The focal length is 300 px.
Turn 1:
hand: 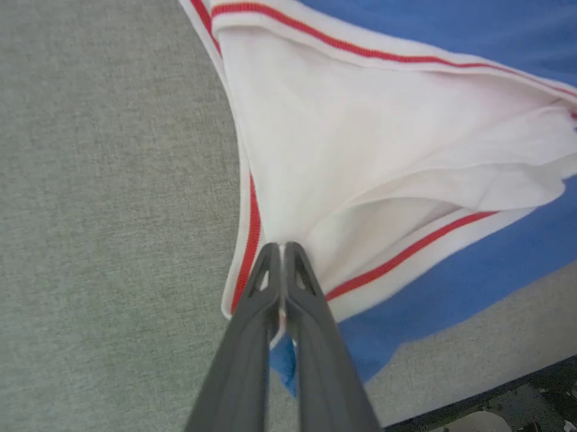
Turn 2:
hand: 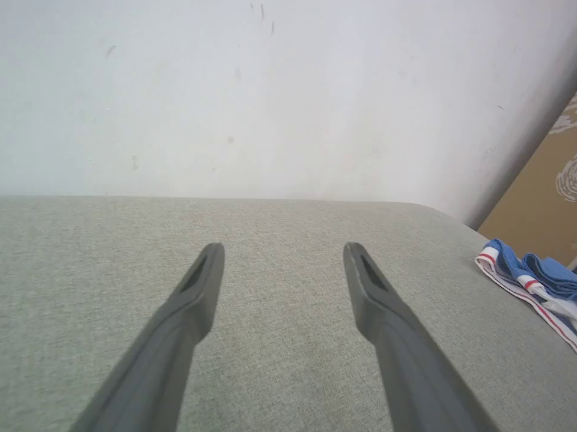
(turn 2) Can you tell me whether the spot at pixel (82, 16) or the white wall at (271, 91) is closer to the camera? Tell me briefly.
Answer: The spot at pixel (82, 16) is nearer.
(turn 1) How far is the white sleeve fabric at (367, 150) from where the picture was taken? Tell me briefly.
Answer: Looks like 4.8 inches.
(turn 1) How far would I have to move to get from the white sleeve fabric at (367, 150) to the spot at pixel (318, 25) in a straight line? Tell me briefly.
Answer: approx 2.4 inches
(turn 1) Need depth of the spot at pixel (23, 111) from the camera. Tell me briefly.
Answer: Approximately 4.7 inches.
